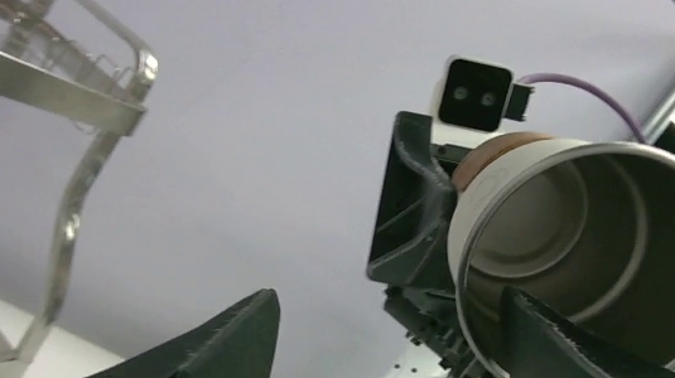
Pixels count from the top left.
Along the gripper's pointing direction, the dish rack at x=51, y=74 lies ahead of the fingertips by 250 millimeters.
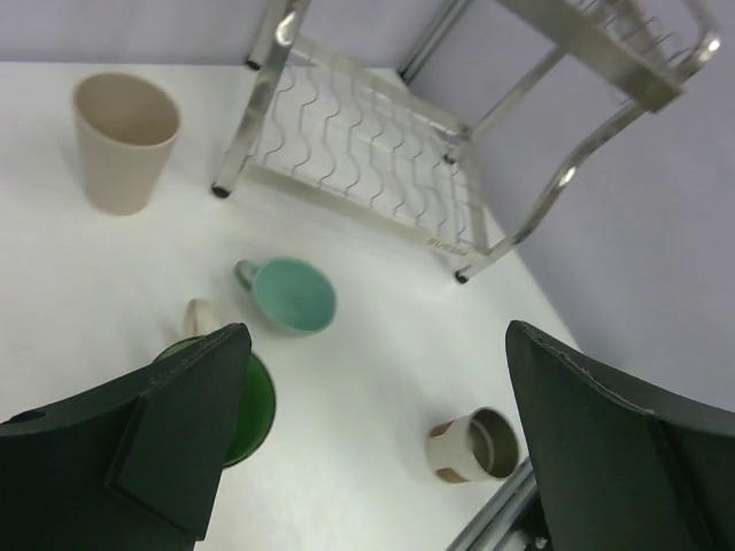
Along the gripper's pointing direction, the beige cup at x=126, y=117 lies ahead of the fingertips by 317 millimeters.
